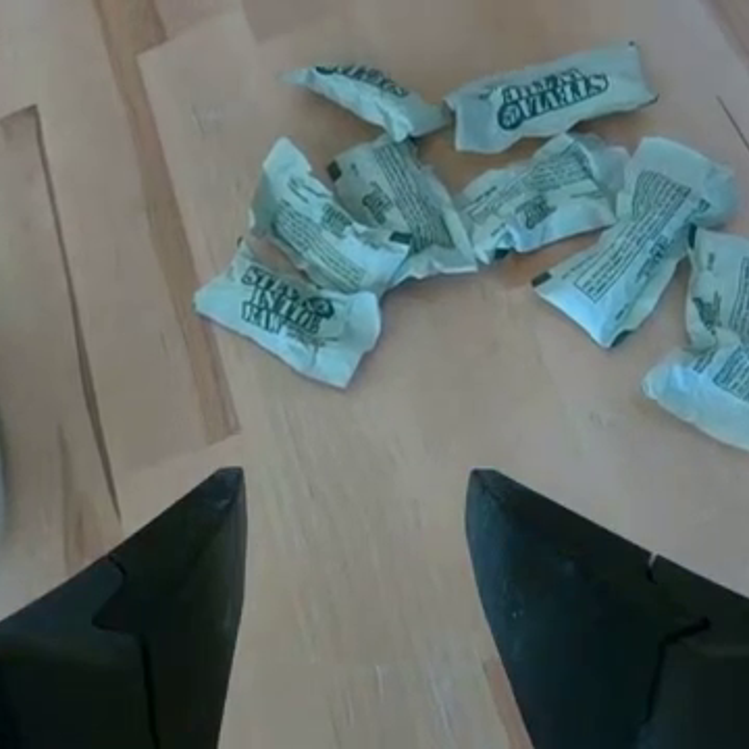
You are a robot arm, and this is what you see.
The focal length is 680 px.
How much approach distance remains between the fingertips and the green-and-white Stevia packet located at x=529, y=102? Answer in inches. 4.8
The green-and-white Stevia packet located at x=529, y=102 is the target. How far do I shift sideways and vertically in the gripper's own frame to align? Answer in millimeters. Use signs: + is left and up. (-59, 66)
